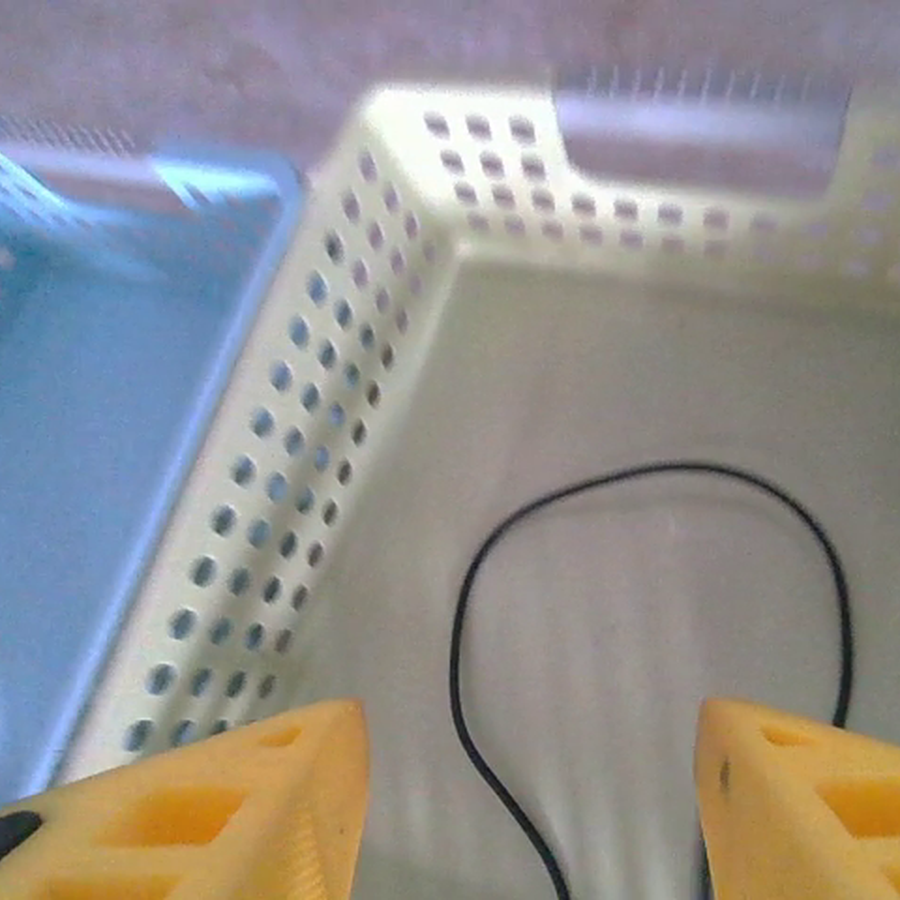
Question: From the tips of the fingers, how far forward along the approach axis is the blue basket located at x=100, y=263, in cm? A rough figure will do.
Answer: 27 centimeters

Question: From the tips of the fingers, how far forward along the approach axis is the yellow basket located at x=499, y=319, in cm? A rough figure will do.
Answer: 21 centimeters

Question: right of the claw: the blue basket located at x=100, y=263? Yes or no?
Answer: No

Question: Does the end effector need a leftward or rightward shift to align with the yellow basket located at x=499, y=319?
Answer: Left

